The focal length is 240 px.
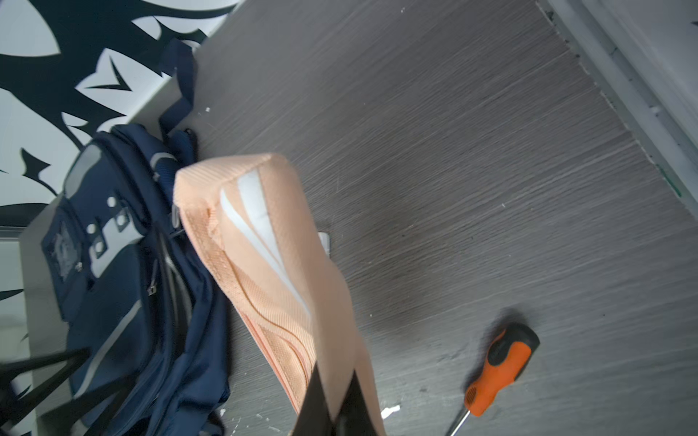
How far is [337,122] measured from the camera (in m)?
0.31

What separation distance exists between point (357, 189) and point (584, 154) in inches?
7.99

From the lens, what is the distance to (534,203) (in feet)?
0.71

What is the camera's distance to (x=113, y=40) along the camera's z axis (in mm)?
396

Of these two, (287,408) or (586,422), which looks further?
(287,408)

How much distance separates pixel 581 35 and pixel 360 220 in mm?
251

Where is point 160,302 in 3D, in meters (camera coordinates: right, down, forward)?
(-0.215, 0.096, 0.299)

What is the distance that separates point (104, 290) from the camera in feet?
1.11

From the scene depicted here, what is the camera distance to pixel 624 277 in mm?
189

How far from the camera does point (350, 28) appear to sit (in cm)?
31.1

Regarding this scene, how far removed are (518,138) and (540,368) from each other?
0.619 feet

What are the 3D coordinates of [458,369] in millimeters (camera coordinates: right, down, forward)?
(115, 134, 230)

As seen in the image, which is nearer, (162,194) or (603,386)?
(603,386)

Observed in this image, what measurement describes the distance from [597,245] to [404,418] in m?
0.23

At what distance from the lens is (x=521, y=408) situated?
0.684 ft

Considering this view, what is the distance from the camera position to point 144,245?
34.3cm

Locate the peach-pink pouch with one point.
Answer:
(264,245)

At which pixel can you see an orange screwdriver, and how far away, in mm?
(498, 362), 203 mm
